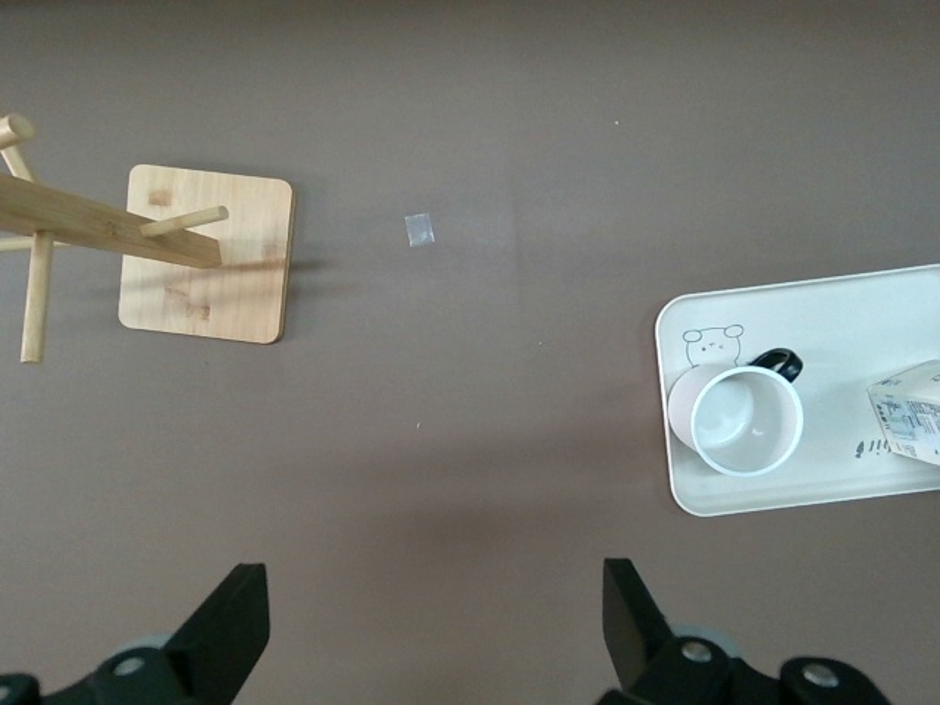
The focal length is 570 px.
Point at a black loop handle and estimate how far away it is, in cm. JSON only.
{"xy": [782, 360], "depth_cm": 54.5}
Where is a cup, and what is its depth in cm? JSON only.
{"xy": [736, 414], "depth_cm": 56.2}
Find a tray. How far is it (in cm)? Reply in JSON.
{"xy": [857, 329], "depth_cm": 55.5}
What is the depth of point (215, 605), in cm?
12.6
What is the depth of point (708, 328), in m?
0.558
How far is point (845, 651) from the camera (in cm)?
57.2
